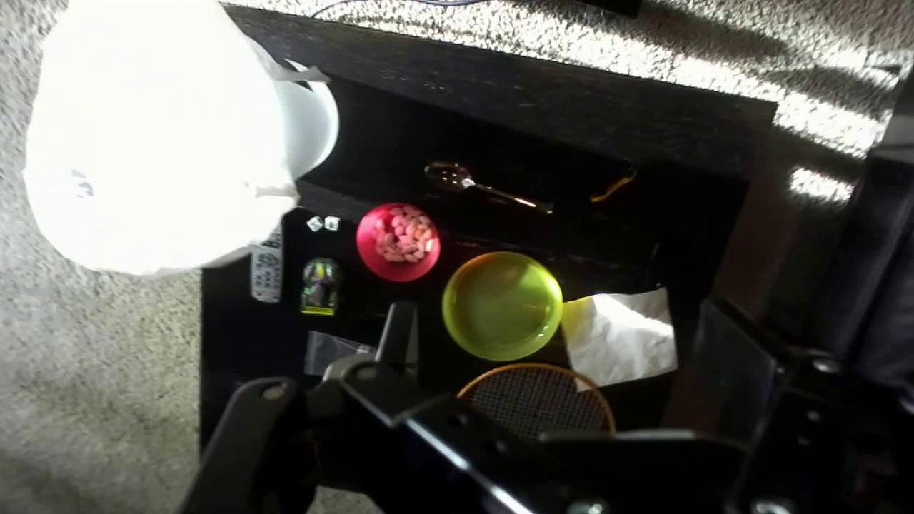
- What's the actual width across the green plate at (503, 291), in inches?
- About 7.2 in.
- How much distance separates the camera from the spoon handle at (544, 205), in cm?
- About 77.8 cm.
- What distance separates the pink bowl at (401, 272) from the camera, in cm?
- About 79.0 cm.
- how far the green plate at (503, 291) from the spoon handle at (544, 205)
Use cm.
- About 14.6 cm.
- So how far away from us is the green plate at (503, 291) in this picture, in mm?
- About 811 mm.
